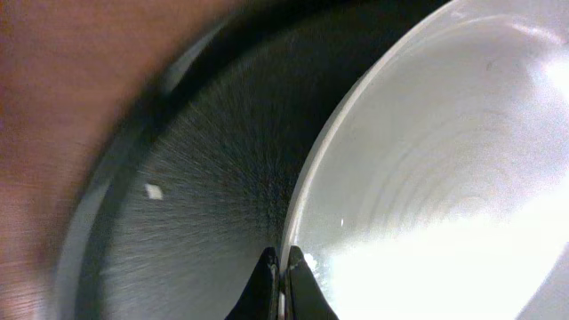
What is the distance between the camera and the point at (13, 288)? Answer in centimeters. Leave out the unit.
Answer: 13.3
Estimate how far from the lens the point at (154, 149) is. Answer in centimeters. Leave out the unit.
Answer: 12.7
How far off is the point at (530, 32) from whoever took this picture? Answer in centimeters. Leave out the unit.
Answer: 13.4
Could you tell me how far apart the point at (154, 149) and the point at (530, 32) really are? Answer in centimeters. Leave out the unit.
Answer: 18.1
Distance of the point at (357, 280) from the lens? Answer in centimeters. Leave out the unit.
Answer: 13.3
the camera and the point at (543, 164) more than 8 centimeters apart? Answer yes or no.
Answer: Yes.
